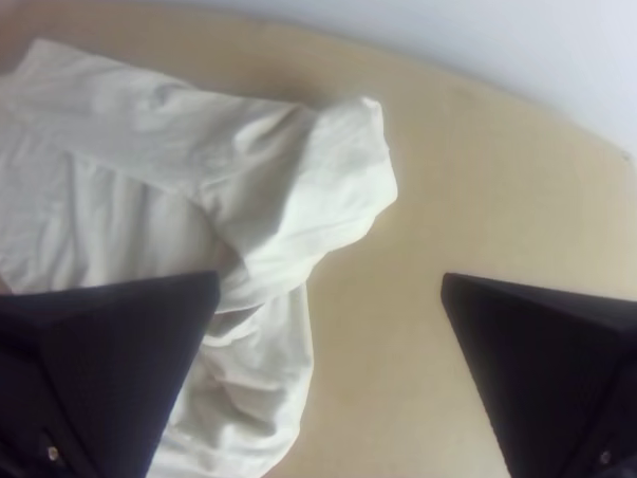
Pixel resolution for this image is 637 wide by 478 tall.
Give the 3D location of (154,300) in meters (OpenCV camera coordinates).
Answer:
(-0.037, 0.015, 0.075)

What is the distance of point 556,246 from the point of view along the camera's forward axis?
0.325 m

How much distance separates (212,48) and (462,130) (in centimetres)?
33.2

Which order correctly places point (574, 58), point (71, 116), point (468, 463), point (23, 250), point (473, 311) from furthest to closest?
point (574, 58)
point (71, 116)
point (23, 250)
point (468, 463)
point (473, 311)

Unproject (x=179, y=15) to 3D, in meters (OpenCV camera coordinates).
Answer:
(-0.219, -0.332, 0.447)

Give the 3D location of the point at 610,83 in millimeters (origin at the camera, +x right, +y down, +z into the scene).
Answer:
(490, -242, 419)

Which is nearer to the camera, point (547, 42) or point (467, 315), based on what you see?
point (467, 315)

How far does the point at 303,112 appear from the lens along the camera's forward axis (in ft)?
1.082

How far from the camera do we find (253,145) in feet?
1.024

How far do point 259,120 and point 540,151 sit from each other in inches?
13.18

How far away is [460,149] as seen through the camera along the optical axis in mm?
368

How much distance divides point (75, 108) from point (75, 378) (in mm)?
438

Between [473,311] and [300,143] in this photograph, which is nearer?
[473,311]

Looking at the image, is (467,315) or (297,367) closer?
(467,315)

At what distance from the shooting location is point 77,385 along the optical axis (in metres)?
0.051

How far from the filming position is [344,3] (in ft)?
1.599

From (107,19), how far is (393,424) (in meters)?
0.669

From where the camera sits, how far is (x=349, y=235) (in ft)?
0.978

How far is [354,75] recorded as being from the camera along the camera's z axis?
40.5 cm

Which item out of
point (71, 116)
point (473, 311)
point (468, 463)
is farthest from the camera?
point (71, 116)

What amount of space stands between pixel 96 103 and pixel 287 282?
1.066ft

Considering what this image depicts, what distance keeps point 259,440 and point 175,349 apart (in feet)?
0.573

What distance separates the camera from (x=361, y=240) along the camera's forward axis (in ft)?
1.039
